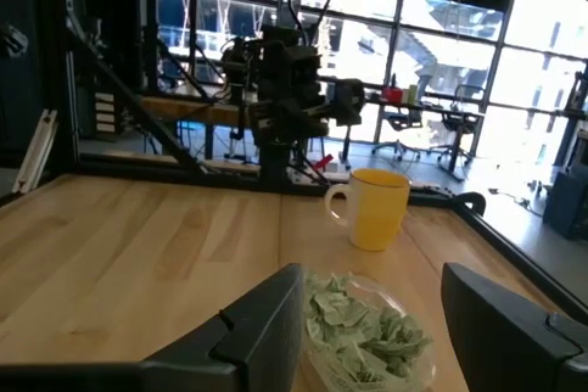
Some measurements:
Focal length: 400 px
### If the gripper moves 7 inches in the direction it points, is it still short of the yellow mug, or not? Return a boolean.
true

### gripper axis vs the yellow mug: inside 2 inches? Return a boolean.
false

